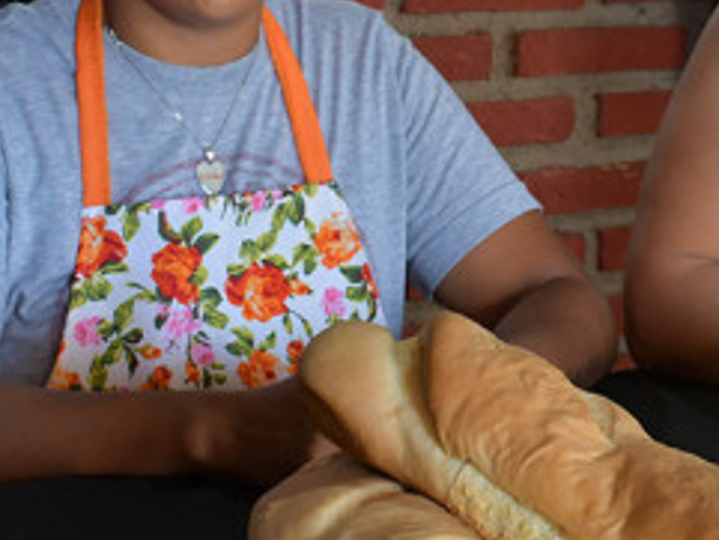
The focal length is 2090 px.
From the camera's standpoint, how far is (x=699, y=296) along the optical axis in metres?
1.76

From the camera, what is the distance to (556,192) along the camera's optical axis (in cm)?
297

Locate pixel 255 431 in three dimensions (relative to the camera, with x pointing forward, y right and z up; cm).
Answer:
(129, -6, -10)

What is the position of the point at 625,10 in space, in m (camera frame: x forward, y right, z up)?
(2.99, 0.38, 0.37)

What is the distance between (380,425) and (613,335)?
767 millimetres

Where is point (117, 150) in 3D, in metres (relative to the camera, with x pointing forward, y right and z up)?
(1.70, -0.19, 0.10)

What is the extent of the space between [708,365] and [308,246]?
34 centimetres

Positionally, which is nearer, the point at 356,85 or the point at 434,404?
the point at 434,404

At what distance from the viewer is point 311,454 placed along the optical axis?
49.7 inches

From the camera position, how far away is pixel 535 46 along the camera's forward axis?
2911 mm

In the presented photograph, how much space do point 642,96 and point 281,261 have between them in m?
1.42

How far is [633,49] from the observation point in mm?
3004

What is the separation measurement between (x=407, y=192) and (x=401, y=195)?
0.04 ft

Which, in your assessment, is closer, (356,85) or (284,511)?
(284,511)

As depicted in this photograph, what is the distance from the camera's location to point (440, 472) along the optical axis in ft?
3.20

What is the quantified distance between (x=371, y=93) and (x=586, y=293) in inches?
9.9

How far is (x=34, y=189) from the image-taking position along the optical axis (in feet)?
5.47

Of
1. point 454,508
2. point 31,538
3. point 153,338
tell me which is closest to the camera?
point 454,508

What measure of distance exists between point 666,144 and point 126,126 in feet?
1.65

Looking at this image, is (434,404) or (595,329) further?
(595,329)

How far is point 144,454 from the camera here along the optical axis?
1356 mm

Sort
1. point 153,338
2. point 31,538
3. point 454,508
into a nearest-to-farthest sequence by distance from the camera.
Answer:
point 454,508
point 31,538
point 153,338

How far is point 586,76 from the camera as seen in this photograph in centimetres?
297
